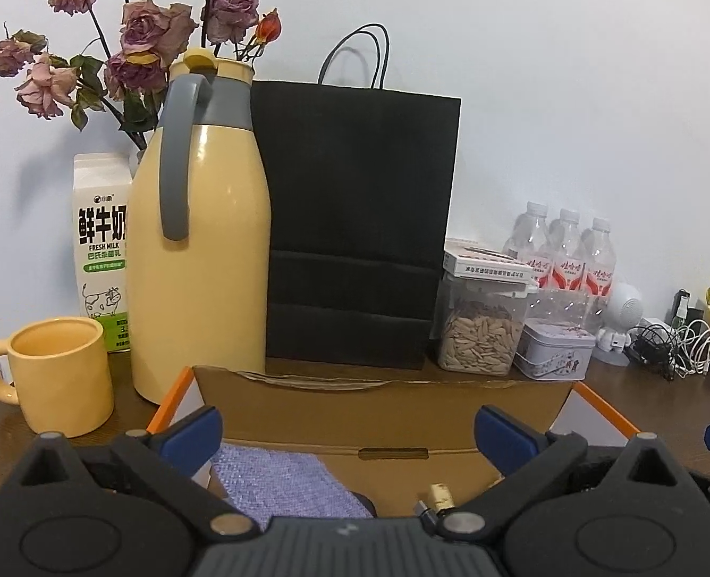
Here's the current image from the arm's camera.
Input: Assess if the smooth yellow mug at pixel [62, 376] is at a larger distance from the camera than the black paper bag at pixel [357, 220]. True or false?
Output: false
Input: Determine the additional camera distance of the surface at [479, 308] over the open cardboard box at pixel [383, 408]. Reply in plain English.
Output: Compared with the open cardboard box at pixel [383, 408], the surface at [479, 308] is farther from the lens by 16.4 cm.
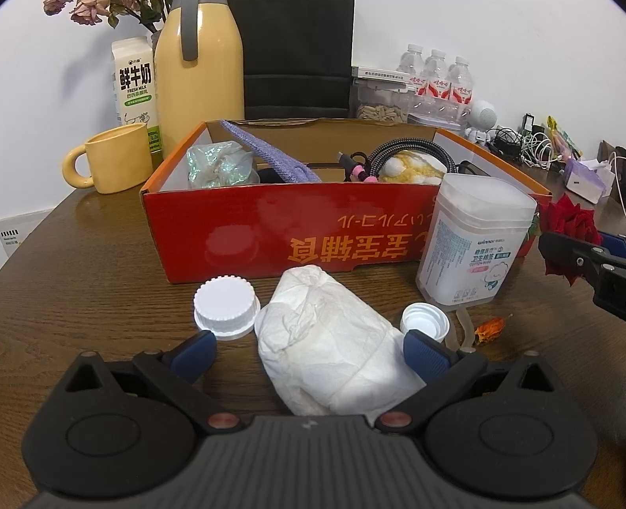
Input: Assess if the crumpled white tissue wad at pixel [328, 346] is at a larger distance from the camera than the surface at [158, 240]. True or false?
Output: false
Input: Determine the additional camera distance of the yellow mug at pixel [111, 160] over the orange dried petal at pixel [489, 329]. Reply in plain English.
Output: Compared with the orange dried petal at pixel [489, 329], the yellow mug at pixel [111, 160] is farther from the lens by 14.3 cm.
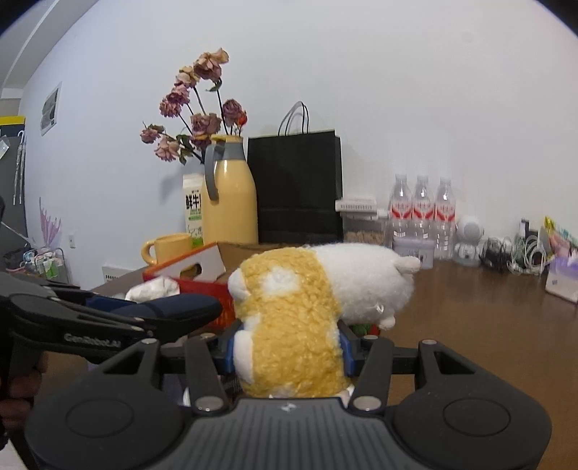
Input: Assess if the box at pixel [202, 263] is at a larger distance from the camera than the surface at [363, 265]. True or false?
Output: true
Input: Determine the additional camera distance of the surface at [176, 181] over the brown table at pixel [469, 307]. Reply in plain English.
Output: Compared with the brown table at pixel [469, 307], the surface at [176, 181] is farther from the lens by 54.3 cm.
